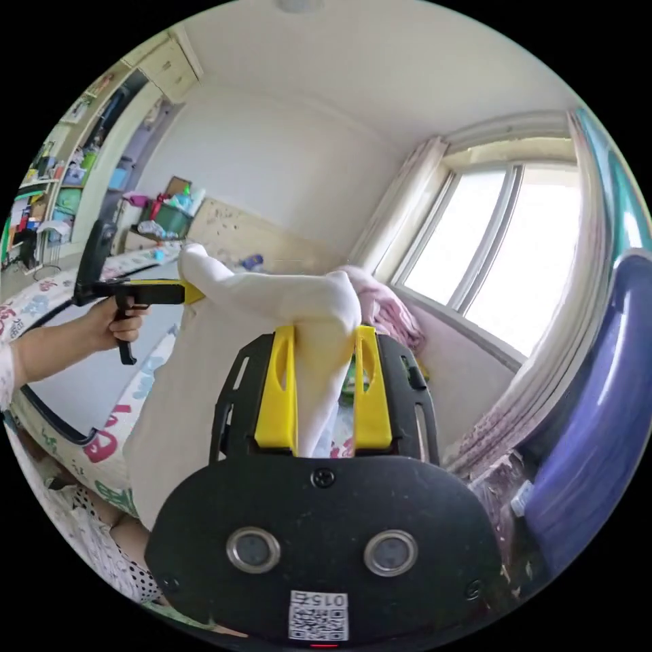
[request] Compare the surface at (303, 264) with the surface at (413, 275): which one is closer to the camera?
[A] the surface at (413, 275)
[B] the surface at (303, 264)
[reply] A
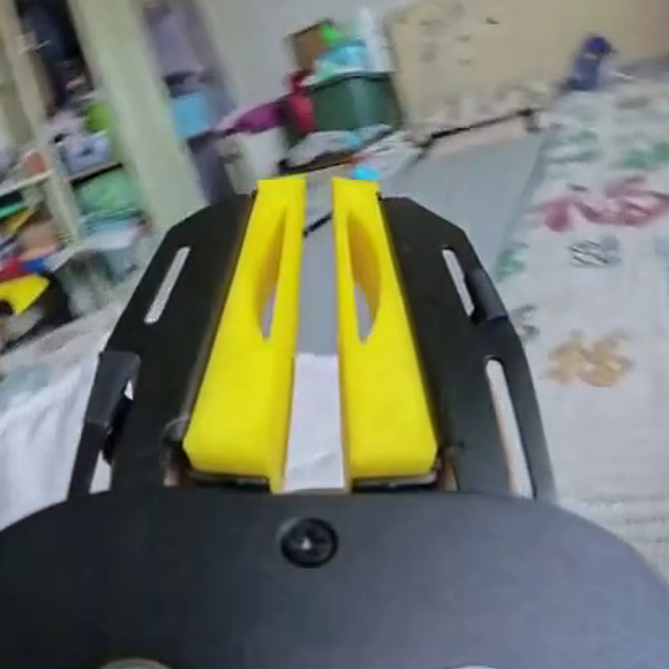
[request] Compare the surface at (379, 81) with the surface at (178, 18): which one is closer to the camera?
[A] the surface at (379, 81)
[B] the surface at (178, 18)
[reply] A
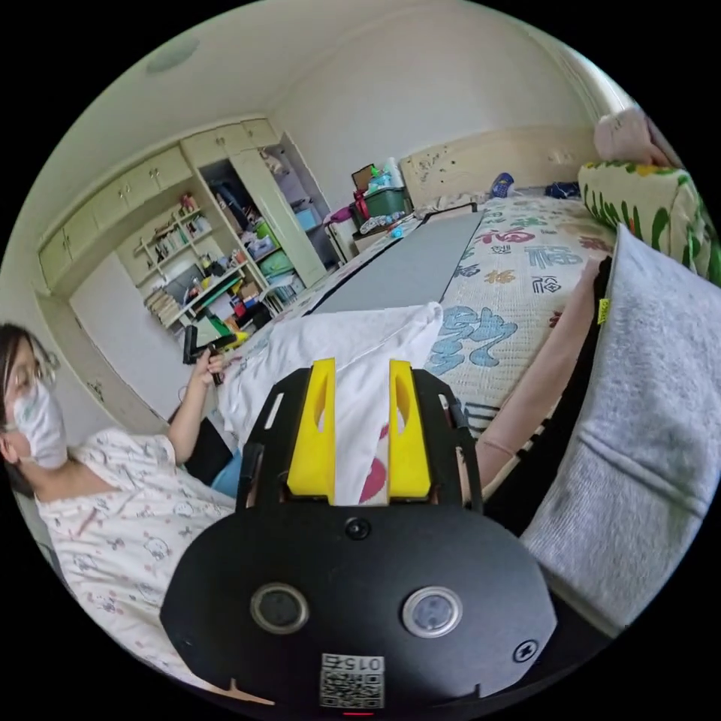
[request] Compare the surface at (412, 222) with the surface at (454, 254): which one is closer to the camera?
[A] the surface at (412, 222)
[B] the surface at (454, 254)
[reply] B
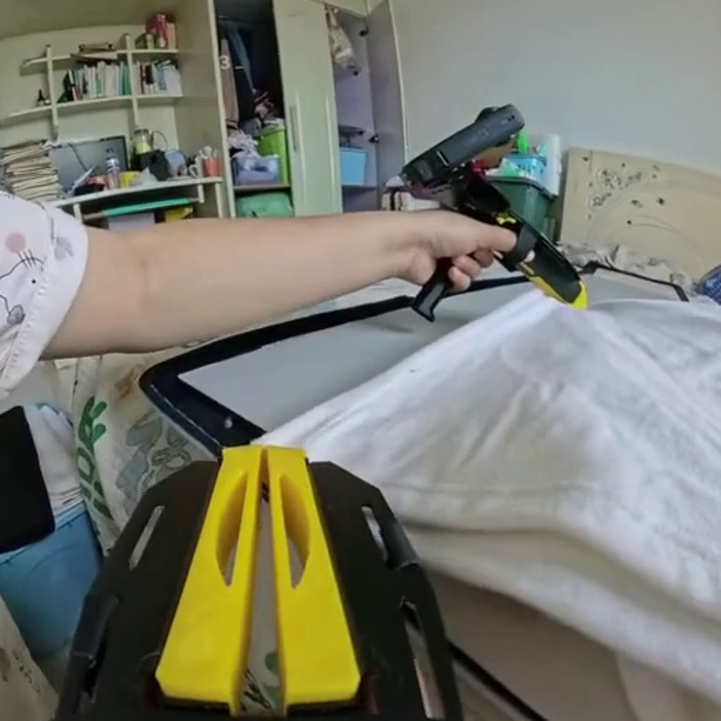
[request] Compare the surface at (91, 410) with the surface at (257, 208): which one is closer to the camera?
[A] the surface at (257, 208)
[B] the surface at (91, 410)
[reply] B
